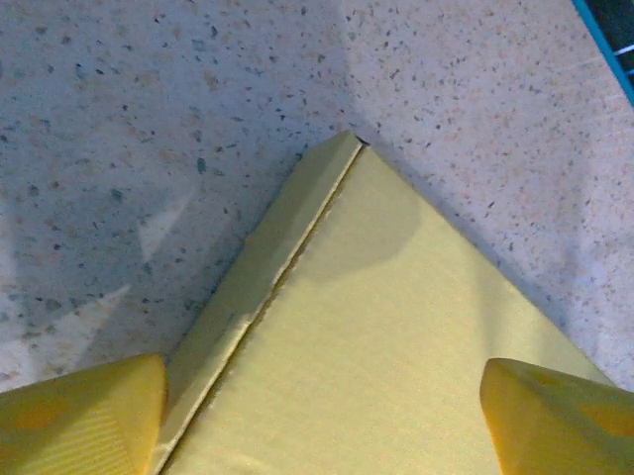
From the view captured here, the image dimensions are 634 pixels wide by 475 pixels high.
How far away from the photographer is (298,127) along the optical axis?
0.140 m

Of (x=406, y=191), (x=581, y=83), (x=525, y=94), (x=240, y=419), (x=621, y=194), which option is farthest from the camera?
(x=621, y=194)

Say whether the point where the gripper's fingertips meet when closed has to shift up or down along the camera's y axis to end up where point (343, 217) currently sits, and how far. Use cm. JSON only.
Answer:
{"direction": "up", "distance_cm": 4.0}

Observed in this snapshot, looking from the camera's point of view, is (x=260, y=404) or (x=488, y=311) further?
(x=488, y=311)

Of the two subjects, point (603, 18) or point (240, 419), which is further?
point (603, 18)

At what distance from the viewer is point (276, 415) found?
0.334ft

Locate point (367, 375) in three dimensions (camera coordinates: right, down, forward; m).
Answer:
(0.015, 0.042, 0.115)

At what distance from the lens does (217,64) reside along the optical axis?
0.126 metres

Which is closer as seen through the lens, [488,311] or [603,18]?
[488,311]

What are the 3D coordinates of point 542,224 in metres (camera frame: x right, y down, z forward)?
(0.123, -0.007, 0.208)

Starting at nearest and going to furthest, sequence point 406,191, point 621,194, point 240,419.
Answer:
point 240,419 → point 406,191 → point 621,194

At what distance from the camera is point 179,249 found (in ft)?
0.402

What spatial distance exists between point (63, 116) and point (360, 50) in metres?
0.106

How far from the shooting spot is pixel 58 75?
106 mm

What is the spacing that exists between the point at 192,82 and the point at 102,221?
52 millimetres

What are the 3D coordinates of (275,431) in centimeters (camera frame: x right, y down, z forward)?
(-1.1, 5.2, 10.2)

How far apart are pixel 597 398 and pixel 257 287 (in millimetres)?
77

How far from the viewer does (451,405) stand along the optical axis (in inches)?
5.24

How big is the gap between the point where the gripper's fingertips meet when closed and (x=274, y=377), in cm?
1.5

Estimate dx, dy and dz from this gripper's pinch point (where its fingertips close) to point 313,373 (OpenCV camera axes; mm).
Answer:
(-2, 4, 14)

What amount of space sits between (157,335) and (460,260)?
0.103 m

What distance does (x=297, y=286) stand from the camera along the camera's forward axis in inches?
4.07

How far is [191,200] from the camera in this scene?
0.124m

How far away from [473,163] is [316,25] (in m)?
0.095

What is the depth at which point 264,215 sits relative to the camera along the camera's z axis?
135 millimetres

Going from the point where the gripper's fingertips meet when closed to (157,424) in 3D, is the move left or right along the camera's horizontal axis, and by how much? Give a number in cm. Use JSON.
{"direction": "left", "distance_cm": 3.9}

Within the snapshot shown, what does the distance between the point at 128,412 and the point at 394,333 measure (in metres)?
0.076
